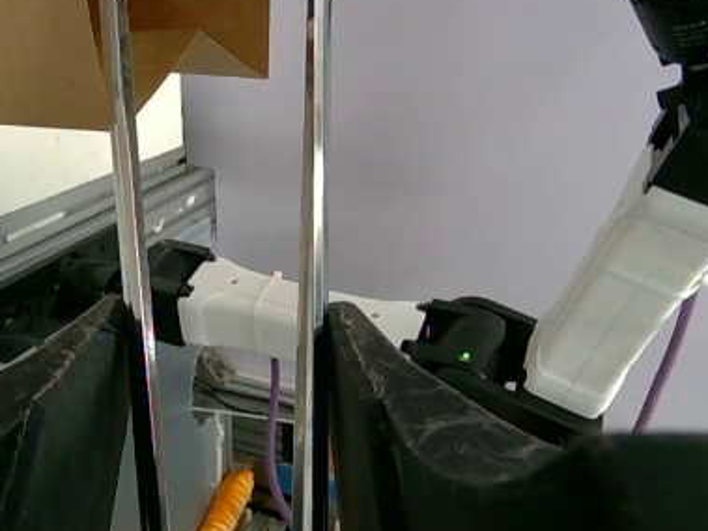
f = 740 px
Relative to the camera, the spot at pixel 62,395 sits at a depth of 9.5 cm.
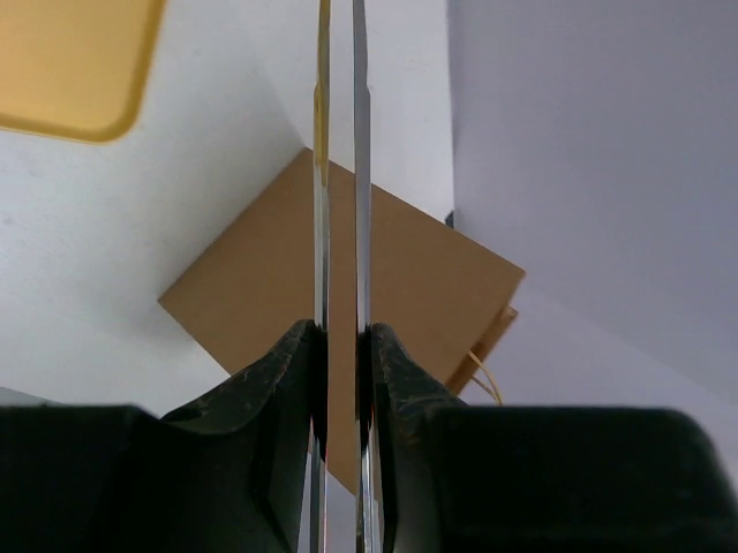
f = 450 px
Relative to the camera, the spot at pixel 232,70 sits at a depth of 43.2 cm.
